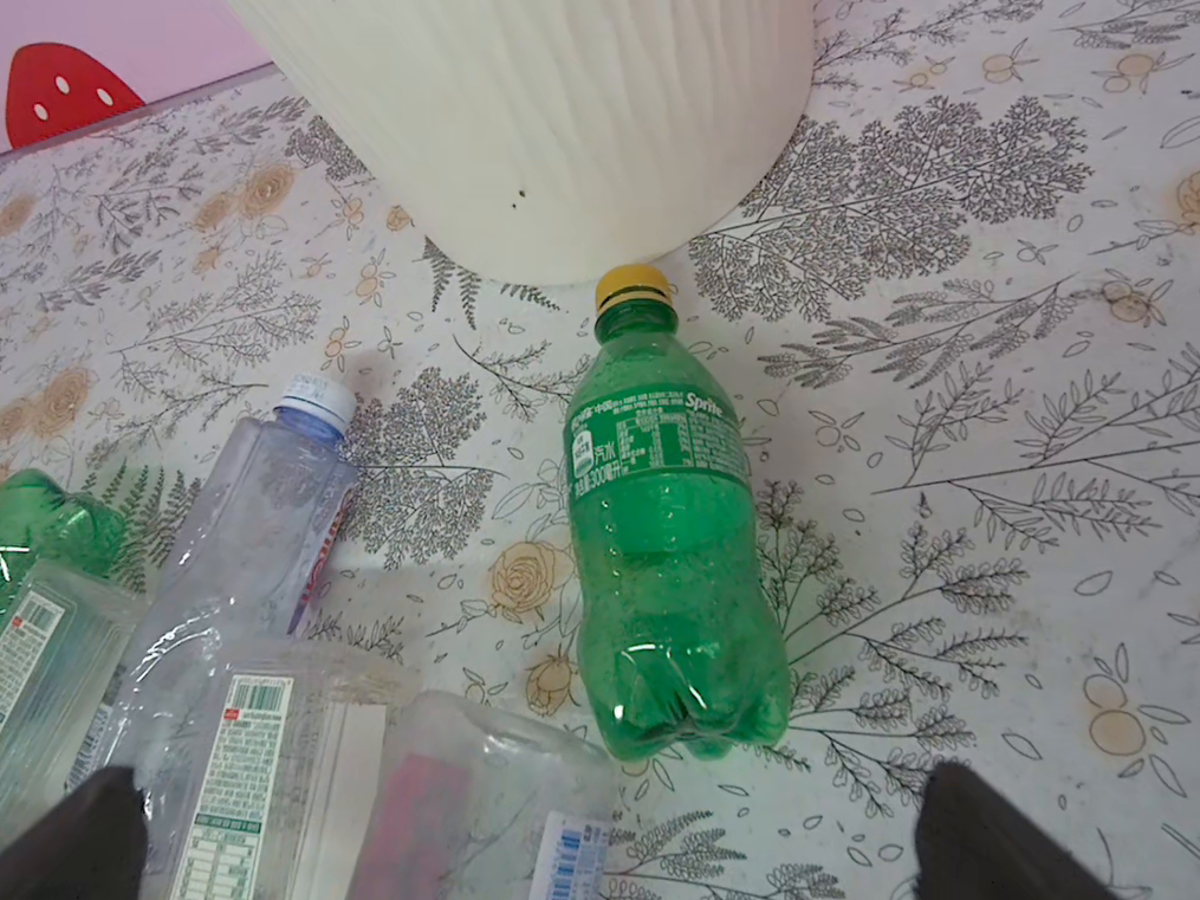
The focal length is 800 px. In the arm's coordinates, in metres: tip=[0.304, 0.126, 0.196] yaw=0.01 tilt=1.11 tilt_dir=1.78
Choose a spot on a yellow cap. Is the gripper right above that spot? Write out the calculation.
Yellow cap: at (633, 284)
Spot straight below the gripper: (761, 895)
Offset right in the image ≈ -0.008 m
Offset up in the image ≈ 0.184 m
Image right, in the arm's axes = (cos(yaw), sin(yaw)) = (cos(0.01), sin(0.01)) = (1.000, 0.010)
Image up, in the arm's axes = (-sin(yaw), cos(yaw)) = (-0.010, 1.000)
Move = offset right * image right + offset up * image up = -0.008 * (1.000, 0.010) + 0.184 * (-0.010, 1.000) = (-0.010, 0.184) m
Target = tip + move = (0.304, 0.126) + (-0.010, 0.184) = (0.294, 0.310) m
Length of the move = sqrt((-0.010)^2 + 0.184^2) = 0.184 m
Lined up (within 0.02 m)? 0.184 >= 0.02, so no
